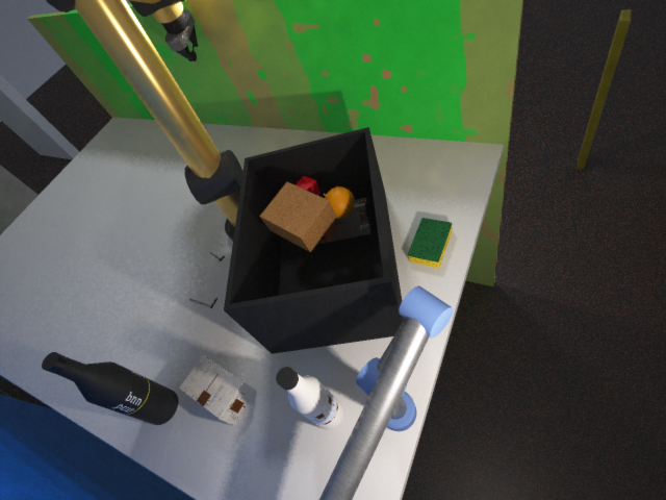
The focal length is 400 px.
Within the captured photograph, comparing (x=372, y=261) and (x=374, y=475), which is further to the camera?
(x=372, y=261)

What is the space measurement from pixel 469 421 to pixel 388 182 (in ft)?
2.941

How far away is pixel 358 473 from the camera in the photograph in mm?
534

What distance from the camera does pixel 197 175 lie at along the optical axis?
91.8 centimetres

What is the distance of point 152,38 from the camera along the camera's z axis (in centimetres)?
123.3

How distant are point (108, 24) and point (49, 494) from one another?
941mm

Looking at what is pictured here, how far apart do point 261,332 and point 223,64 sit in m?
0.859

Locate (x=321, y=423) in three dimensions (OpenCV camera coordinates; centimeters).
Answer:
(-2.1, 31.1, 71.3)

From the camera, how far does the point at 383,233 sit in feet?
2.312

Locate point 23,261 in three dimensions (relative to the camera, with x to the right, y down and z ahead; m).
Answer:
(-1.027, 0.040, 1.318)

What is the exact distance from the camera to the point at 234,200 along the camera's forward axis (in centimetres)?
98.7

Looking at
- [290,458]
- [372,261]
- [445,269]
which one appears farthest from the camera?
[372,261]

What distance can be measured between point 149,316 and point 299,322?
503 millimetres

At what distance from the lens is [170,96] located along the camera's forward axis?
2.549 ft

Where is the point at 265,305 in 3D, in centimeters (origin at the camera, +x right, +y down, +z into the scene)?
(-11.8, 9.8, 69.7)

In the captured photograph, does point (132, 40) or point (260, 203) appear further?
point (260, 203)

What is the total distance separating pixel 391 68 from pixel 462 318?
101.7 cm

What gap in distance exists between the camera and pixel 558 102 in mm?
2109

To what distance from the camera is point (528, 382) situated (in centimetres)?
139.9

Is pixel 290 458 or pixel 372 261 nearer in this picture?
pixel 290 458

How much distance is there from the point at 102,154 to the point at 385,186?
1.189m

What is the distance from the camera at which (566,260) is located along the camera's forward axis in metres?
1.610

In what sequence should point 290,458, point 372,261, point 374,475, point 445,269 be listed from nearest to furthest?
point 374,475 → point 290,458 → point 445,269 → point 372,261
